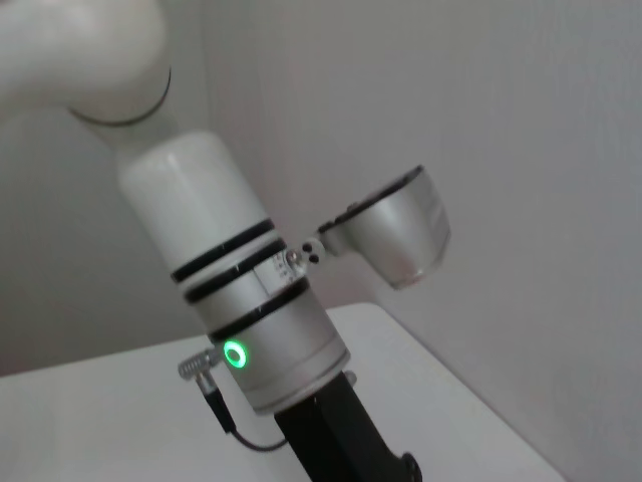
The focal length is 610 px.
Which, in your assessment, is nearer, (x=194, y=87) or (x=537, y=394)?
(x=537, y=394)

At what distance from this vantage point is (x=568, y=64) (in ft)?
1.59

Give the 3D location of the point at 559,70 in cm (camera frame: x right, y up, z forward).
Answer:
(18.6, 13.8, 49.4)

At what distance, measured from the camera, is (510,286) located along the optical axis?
23.47 inches

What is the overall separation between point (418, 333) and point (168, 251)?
19.72 inches

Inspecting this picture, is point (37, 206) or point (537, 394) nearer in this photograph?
point (537, 394)

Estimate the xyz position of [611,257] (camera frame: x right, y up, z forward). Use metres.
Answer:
(0.223, -0.012, 0.482)

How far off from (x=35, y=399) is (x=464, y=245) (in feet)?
1.69

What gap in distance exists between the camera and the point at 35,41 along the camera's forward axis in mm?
298

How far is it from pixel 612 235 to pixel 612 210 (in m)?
0.02

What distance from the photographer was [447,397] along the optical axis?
0.70 m

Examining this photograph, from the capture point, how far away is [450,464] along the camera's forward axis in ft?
1.97

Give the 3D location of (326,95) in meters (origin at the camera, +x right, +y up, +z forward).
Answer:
(-0.002, 0.213, 0.883)

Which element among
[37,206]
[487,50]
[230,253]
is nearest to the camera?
[230,253]

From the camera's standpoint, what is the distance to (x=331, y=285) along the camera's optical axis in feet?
3.29

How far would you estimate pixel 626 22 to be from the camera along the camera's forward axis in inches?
17.08

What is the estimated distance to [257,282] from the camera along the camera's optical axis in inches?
13.12

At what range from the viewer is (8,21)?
11.65 inches

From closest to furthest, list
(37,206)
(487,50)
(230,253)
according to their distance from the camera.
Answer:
(230,253) → (487,50) → (37,206)

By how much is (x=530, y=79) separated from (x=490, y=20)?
7.4cm

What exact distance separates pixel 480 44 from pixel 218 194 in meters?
0.35

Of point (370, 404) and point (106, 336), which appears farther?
point (106, 336)

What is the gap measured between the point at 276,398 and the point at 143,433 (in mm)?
370
